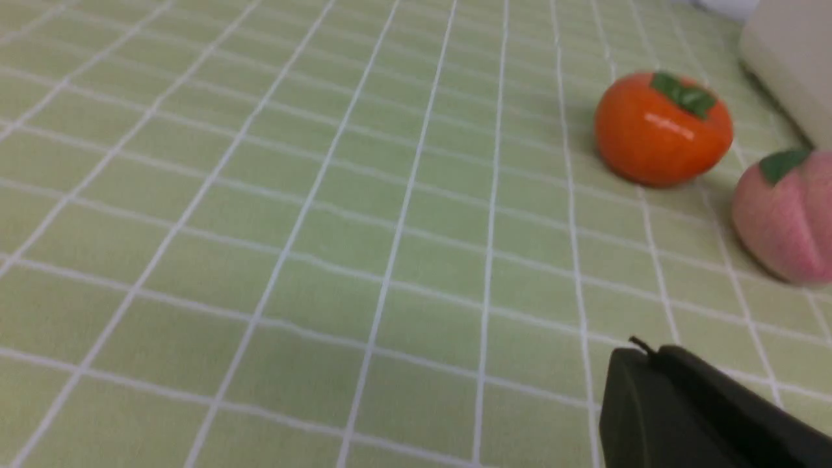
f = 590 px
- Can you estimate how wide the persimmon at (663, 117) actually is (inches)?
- ~3.1 inches
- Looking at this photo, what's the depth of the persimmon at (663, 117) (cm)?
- ~33.6 centimeters
